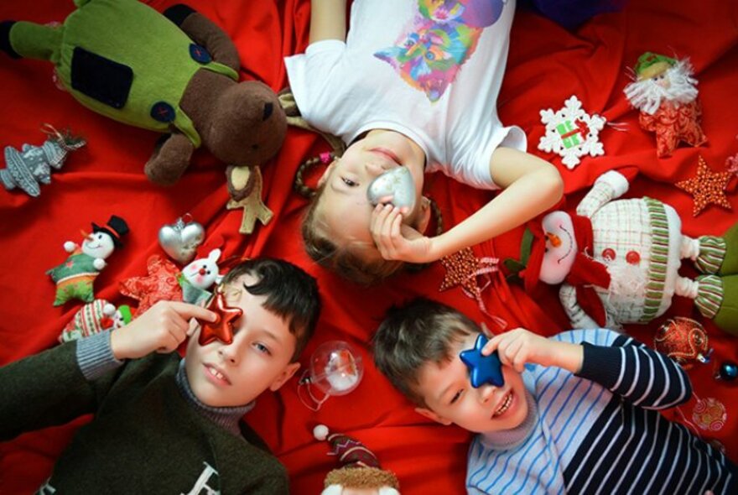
Prompt: Which has the bigger maximum extent, the santa doll with white beard or the white snowflake ornament at pixel [572, 132]?
Response: The santa doll with white beard.

Prompt: Could you estimate how far the white snowman plush at pixel [86, 261] is from the camera?
Response: Roughly 4.0 ft.

Prompt: Length of the white snowman plush at pixel [86, 261]?
Response: Roughly 0.4 ft.

Prompt: From this photo, how wide is the red star ornament at pixel [468, 273]?
Response: Roughly 0.2 ft.

Prompt: Between the red star ornament at pixel [468, 273] and the santa doll with white beard at pixel [667, 101], how far is it?
Response: Roughly 1.1 ft.

Prompt: Please check if the santa doll with white beard's width goes beyond 0.5 ft.
Response: No.

Prompt: Estimate how far from the lens the santa doll with white beard is.
Response: Roughly 4.2 ft.

